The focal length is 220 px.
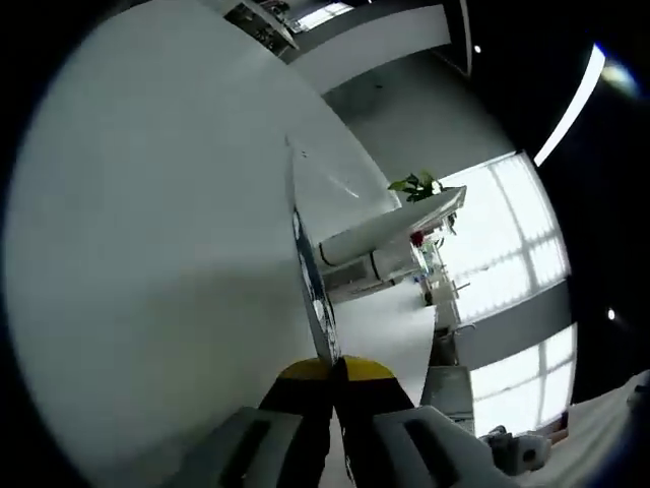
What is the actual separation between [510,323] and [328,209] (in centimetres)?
276.4

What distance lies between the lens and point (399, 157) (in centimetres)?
238.0

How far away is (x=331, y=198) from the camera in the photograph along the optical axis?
404 millimetres

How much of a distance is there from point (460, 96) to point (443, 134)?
0.798 meters

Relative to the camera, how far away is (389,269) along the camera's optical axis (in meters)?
0.190

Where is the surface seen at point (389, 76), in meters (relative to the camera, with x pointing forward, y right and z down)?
(2.289, 0.821, -2.710)

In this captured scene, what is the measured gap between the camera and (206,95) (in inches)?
6.99

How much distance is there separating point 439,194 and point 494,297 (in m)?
2.633

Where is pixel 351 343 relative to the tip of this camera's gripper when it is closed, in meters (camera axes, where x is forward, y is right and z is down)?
(0.151, 0.026, 0.066)

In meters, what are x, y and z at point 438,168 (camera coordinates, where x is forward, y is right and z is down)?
(2.209, 1.244, -1.073)

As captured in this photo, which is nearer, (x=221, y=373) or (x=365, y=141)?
(x=221, y=373)

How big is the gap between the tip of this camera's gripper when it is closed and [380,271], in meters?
0.089

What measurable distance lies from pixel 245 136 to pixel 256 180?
7.3 centimetres

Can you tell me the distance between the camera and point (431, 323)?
1.018 metres

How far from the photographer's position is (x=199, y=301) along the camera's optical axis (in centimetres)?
12.4

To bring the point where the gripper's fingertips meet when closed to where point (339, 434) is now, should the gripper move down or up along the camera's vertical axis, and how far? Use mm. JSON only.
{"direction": "down", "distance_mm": 145}

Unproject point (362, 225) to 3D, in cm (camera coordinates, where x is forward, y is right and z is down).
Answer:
(19.4, 2.5, -3.0)

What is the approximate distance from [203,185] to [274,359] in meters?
0.162

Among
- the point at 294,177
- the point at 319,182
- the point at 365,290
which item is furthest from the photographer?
the point at 319,182

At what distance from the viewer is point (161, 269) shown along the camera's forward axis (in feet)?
0.346

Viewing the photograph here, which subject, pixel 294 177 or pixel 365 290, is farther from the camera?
pixel 294 177

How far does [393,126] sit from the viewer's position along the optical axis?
2.368 m

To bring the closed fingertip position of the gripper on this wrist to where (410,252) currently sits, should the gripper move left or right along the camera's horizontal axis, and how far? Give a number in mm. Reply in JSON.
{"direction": "right", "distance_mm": 71}

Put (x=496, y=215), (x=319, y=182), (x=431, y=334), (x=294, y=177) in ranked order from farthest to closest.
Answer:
(x=496, y=215)
(x=431, y=334)
(x=319, y=182)
(x=294, y=177)

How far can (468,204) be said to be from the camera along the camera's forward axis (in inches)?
83.88

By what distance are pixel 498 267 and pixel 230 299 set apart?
2.720 metres

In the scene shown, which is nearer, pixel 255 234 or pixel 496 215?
pixel 255 234
